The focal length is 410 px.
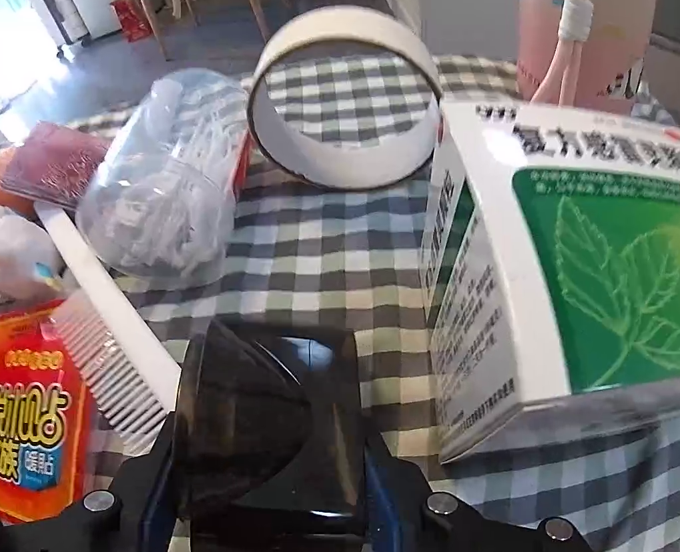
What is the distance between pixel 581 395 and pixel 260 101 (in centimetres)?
15.8

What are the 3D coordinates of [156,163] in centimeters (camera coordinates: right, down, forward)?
(-6.4, -4.2, 13.4)

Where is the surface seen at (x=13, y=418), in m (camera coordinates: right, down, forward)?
(-0.136, 0.058, 0.126)

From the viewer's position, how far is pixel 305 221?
177 mm

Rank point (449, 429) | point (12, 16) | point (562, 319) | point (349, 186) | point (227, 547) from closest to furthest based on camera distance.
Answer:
point (562, 319), point (227, 547), point (449, 429), point (349, 186), point (12, 16)

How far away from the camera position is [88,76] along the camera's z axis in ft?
5.26

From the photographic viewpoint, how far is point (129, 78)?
146.0cm

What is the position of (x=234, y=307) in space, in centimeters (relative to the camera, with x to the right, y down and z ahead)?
(-4.0, 1.2, 15.1)

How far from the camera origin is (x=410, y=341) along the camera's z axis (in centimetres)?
14.1

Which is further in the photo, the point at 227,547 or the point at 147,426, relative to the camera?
the point at 147,426

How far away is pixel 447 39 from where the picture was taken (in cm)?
105.7

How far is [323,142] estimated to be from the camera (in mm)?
207

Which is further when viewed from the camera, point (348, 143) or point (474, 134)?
point (348, 143)

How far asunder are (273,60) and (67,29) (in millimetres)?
2774

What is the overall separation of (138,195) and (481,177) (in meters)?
0.11

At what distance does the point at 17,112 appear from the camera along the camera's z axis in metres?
1.59

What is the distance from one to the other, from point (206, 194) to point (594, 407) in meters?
0.14

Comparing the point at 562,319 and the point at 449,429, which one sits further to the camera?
the point at 449,429

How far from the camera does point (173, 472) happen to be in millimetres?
82

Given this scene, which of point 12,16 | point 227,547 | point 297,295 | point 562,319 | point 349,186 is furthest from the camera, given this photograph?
point 12,16

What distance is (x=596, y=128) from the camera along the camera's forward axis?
86 millimetres

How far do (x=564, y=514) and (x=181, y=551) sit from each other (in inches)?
4.99

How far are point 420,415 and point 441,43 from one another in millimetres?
1235
